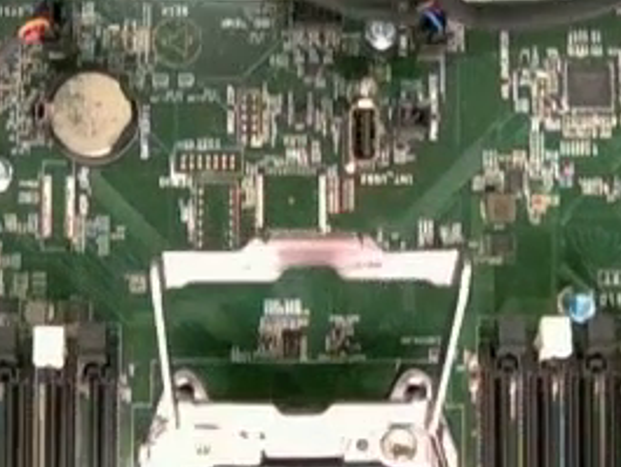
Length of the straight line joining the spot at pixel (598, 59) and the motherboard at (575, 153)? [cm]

2.4

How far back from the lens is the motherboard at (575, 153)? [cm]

23.2

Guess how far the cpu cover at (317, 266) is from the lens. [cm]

22.7

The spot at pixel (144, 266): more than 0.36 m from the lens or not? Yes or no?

No

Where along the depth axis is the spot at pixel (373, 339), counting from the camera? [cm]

22.8

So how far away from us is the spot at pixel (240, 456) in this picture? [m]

0.221

